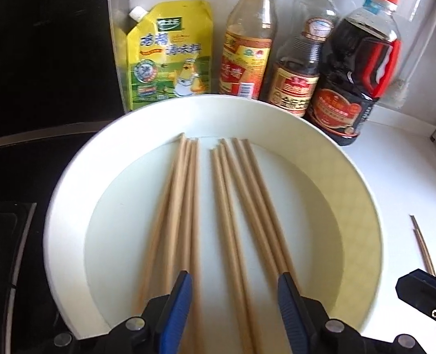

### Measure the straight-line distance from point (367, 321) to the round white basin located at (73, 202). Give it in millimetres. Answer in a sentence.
The estimated distance from the round white basin located at (73, 202) to point (367, 321) is 261 mm.

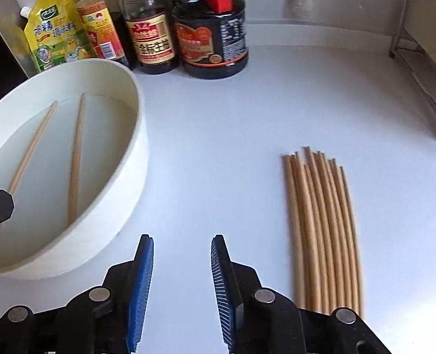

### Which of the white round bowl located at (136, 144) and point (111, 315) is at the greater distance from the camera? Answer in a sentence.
Of the white round bowl located at (136, 144) and point (111, 315), the camera is farther from the white round bowl located at (136, 144).

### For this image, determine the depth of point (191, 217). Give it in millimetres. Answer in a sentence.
Point (191, 217) is at a depth of 254 mm.

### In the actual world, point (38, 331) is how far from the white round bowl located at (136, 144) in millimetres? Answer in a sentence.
The distance from point (38, 331) to the white round bowl located at (136, 144) is 171 mm.

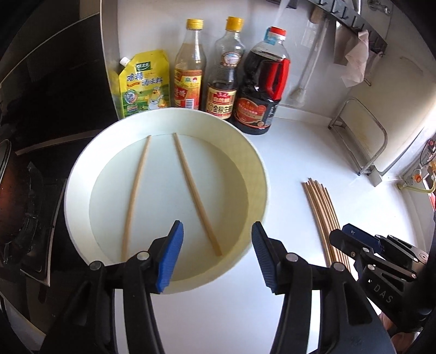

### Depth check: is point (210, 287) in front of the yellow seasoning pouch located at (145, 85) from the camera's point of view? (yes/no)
Yes.

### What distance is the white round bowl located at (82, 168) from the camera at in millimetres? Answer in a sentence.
Seen from the camera, the white round bowl located at (82, 168) lies at a depth of 198 mm.

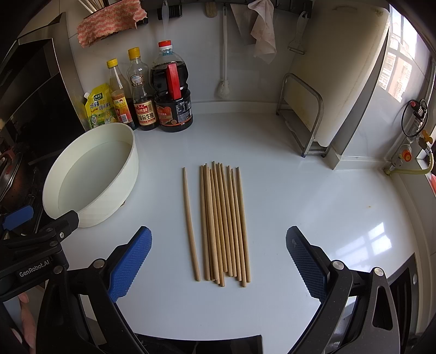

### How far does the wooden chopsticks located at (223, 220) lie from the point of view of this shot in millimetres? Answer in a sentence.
Along the camera's viewing axis, the wooden chopsticks located at (223, 220) are 293 mm out.

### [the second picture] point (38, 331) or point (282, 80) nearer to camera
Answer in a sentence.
In the comparison between point (38, 331) and point (282, 80), the closer to the camera is point (38, 331).

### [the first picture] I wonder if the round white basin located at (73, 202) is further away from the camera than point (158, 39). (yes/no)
No.

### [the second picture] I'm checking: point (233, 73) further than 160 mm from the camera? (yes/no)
Yes.

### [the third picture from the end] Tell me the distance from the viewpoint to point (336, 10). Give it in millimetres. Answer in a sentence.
Point (336, 10) appears at a camera distance of 348 mm.

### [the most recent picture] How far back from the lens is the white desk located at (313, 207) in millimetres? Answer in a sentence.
The scene depth at the white desk located at (313, 207) is 310 mm.

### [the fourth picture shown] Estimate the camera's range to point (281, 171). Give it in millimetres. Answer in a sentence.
Seen from the camera, point (281, 171) lies at a depth of 367 mm.

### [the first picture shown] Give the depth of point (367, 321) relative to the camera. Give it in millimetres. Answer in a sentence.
From the lens, point (367, 321) is about 130 mm away.

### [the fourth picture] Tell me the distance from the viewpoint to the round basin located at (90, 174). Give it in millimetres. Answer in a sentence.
The round basin located at (90, 174) sits 331 mm from the camera.

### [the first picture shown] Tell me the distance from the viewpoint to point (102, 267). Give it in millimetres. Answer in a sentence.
The distance between the lens and point (102, 267) is 199 mm.

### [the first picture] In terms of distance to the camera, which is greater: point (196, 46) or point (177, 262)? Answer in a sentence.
Of the pair point (196, 46) and point (177, 262), the one farther out is point (196, 46).

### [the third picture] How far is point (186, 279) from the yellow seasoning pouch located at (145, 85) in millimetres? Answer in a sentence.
The real-world distance between point (186, 279) and the yellow seasoning pouch located at (145, 85) is approximately 398 mm.

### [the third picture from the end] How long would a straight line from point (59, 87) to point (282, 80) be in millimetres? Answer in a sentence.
The direct distance between point (59, 87) and point (282, 80) works out to 320 mm.

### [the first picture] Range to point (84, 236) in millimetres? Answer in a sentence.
The range from the camera to point (84, 236) is 214 mm.

